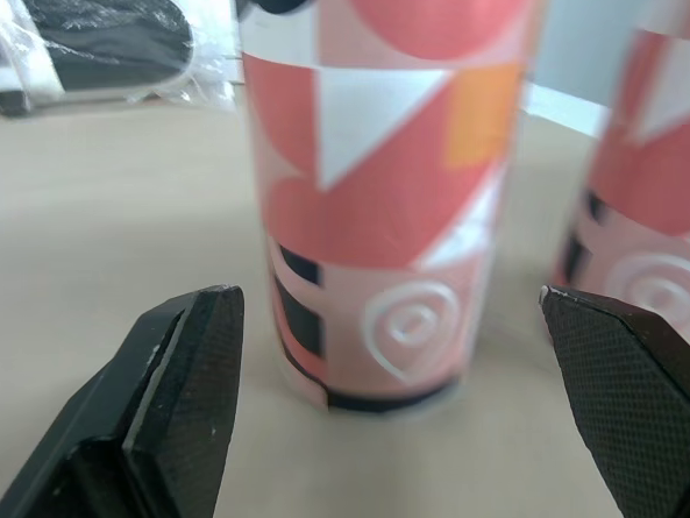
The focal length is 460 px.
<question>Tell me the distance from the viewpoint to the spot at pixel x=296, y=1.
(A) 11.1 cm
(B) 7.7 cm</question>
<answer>B</answer>
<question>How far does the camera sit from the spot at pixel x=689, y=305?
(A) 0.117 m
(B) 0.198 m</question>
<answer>A</answer>
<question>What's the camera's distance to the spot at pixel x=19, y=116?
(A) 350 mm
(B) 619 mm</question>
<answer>A</answer>
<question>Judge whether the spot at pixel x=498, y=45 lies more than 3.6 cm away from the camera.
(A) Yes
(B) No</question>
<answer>A</answer>
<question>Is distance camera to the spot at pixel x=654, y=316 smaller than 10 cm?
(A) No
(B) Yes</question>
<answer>B</answer>
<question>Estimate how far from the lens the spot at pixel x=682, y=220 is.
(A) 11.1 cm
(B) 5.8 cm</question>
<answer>A</answer>
